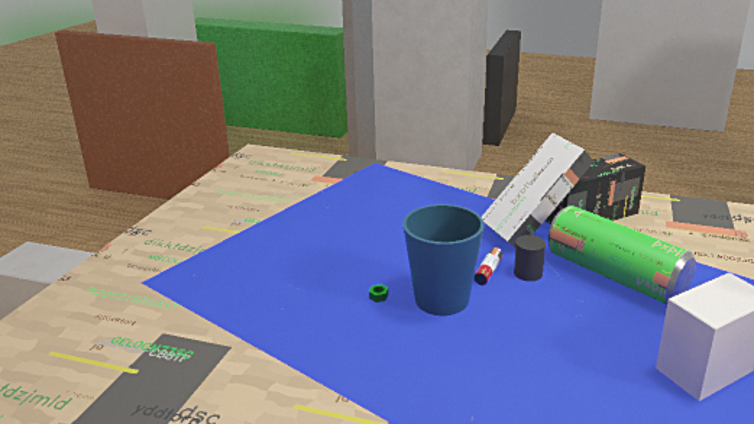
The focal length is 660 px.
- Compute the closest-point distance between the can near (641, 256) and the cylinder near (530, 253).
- 0.6 inches
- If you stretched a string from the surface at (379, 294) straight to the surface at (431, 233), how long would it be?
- 2.9 inches
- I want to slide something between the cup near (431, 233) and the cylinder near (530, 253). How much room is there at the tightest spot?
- 2.1 inches
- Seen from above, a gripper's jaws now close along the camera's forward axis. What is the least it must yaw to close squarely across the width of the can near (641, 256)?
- 49°
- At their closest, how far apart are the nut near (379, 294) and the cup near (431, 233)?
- 0.9 inches
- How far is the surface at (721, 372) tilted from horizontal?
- 90°
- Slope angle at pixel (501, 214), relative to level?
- 44°
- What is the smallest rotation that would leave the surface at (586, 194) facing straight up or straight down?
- 90°
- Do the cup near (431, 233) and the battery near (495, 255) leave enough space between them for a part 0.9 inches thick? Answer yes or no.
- no
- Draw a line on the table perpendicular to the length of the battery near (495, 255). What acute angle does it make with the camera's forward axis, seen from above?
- 63°
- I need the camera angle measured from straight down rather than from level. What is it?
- 62°
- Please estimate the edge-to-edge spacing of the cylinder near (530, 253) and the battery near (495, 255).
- 0.6 inches
